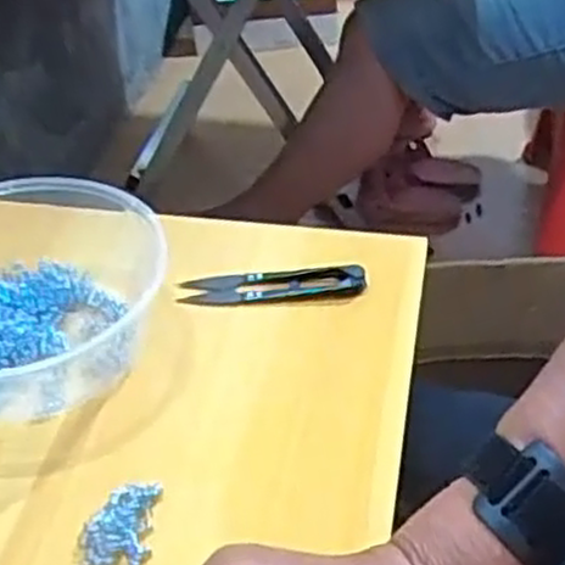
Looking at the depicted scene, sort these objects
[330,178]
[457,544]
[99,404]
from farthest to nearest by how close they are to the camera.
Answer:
[330,178]
[99,404]
[457,544]

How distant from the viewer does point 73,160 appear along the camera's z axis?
1.397 m

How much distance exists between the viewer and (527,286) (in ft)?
3.019

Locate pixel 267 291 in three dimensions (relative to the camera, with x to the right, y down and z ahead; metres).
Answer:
(-0.007, 0.005, 0.506)

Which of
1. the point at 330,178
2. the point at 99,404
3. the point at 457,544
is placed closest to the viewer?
the point at 457,544

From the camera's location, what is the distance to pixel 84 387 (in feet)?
1.506

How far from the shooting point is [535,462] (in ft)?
1.041

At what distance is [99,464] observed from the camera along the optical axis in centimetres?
42.2

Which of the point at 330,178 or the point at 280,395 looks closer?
the point at 280,395

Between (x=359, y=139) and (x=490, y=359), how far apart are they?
369 mm

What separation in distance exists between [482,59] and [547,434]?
2.618 feet

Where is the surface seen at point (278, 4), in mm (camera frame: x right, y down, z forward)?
(-3, -527, 1712)

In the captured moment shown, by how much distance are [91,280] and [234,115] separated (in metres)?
1.077

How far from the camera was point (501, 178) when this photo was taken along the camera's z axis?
1.424 meters

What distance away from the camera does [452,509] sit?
12.97 inches

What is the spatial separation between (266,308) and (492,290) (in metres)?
0.487

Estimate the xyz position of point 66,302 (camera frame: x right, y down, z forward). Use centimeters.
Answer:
(-11.5, 1.1, 49.8)

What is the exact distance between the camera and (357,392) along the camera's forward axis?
449 millimetres

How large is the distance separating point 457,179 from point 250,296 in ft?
3.191

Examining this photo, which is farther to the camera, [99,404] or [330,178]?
[330,178]

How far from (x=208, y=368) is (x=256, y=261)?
0.266ft

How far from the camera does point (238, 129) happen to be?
5.114ft

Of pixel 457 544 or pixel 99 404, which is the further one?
pixel 99 404
